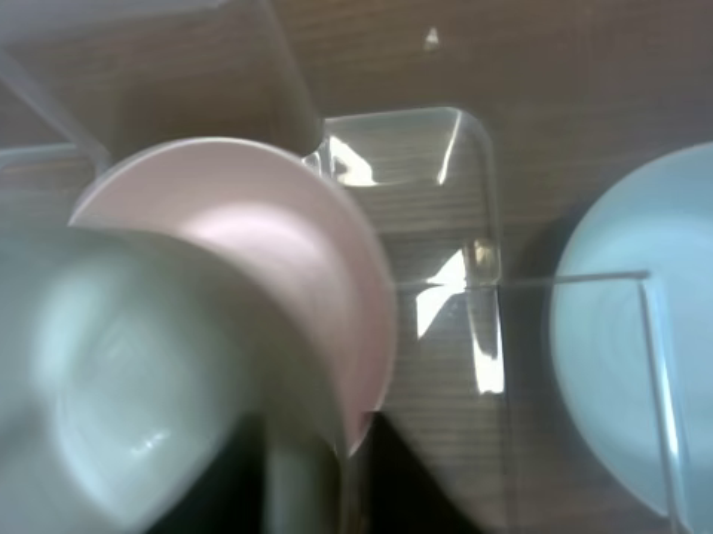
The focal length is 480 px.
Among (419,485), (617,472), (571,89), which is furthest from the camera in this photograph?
(571,89)

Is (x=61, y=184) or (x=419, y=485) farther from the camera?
(x=61, y=184)

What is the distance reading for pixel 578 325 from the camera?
200 mm

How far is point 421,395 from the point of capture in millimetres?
199

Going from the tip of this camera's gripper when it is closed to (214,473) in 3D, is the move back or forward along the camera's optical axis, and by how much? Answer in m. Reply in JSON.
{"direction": "back", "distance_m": 0.028}

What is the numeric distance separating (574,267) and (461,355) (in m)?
0.057

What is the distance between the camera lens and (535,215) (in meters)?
0.207

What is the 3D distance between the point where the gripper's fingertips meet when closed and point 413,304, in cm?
11.6

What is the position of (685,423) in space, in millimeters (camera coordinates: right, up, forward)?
(123, -59, 194)

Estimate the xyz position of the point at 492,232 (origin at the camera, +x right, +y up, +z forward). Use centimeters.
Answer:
(5.6, 1.5, 20.7)

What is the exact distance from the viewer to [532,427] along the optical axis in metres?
0.196

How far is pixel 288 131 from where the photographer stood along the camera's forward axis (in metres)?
0.217

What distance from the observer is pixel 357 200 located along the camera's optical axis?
8.33 inches

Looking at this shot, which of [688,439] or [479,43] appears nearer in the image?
[688,439]

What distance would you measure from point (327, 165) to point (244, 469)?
6.44 inches

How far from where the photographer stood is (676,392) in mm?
195

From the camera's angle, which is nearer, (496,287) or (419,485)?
(419,485)

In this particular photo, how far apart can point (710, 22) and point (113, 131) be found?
0.877 ft

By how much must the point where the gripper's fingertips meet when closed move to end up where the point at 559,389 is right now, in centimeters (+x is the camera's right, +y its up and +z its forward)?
(8.9, -1.4, 10.3)

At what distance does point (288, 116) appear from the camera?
21.8 centimetres

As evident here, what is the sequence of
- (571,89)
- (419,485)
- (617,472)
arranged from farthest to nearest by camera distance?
(571,89), (617,472), (419,485)

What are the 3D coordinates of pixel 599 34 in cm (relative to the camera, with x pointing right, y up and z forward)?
(10.4, 10.0, 21.7)

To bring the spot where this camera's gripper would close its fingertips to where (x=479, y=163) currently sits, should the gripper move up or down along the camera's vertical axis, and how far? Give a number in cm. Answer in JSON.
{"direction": "up", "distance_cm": 7.9}

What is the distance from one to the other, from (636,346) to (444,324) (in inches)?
2.88

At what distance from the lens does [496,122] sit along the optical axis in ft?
0.701

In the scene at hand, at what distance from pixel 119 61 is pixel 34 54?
0.048 m

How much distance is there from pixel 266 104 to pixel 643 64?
0.163m
